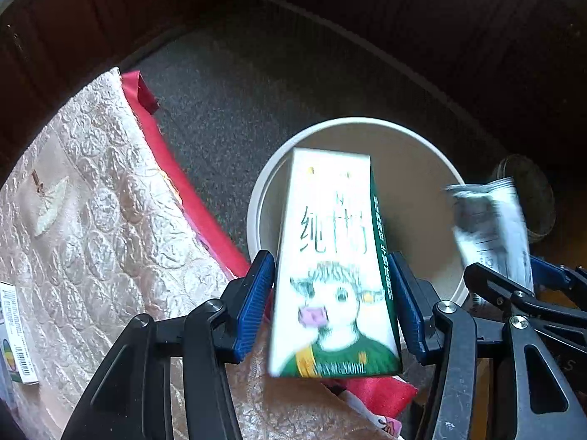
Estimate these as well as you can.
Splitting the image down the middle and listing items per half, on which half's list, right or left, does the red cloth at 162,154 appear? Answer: left
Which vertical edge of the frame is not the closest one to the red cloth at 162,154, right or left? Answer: right
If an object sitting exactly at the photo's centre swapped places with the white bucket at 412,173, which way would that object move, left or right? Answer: right
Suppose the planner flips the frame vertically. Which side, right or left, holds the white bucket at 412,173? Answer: right
